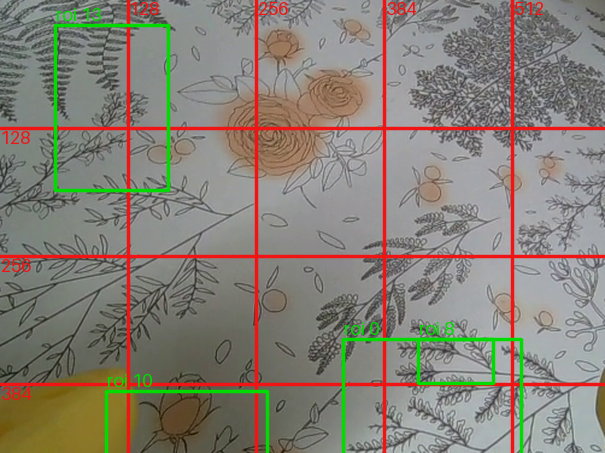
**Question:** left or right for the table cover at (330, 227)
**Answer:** left

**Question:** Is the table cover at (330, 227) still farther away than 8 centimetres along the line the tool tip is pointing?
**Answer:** yes

